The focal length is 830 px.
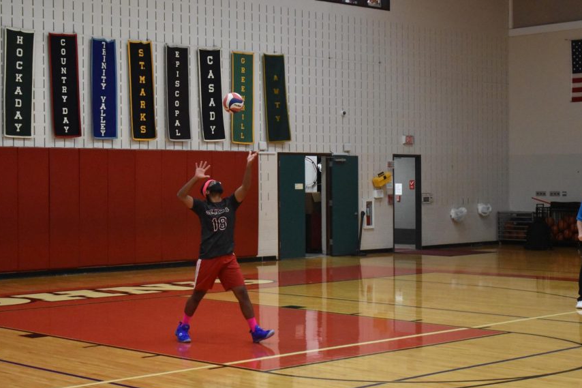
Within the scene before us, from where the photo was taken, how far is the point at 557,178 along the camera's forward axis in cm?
2981

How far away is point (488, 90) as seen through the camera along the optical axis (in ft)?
99.6

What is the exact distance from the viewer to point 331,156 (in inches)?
986

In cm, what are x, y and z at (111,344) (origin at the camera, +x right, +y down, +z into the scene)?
(-228, 190, 1051)

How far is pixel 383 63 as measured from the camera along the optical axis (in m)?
26.8

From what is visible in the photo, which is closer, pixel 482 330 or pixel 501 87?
pixel 482 330

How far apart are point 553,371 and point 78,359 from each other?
524 centimetres

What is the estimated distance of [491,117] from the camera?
30.6 meters

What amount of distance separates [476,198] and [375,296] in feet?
51.0

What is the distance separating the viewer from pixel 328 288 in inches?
672

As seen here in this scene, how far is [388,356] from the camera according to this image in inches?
381

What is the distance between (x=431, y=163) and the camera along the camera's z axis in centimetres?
2830

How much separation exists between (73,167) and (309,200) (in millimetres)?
8554

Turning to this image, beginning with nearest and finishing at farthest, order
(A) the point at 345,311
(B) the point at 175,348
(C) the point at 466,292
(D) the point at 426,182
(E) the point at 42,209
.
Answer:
(B) the point at 175,348
(A) the point at 345,311
(C) the point at 466,292
(E) the point at 42,209
(D) the point at 426,182

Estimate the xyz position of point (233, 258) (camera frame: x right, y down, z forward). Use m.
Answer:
(-0.74, 0.83, 10.72)

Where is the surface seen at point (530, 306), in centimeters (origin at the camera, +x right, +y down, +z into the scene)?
(409, 192, 1417)

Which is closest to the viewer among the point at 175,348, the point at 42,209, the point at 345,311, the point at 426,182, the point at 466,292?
the point at 175,348

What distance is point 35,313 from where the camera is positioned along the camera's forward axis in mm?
13356

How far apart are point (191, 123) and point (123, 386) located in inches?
569

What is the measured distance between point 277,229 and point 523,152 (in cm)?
1172

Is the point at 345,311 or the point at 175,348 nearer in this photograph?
the point at 175,348

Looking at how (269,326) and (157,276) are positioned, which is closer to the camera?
(269,326)

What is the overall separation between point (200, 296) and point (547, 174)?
72.7ft
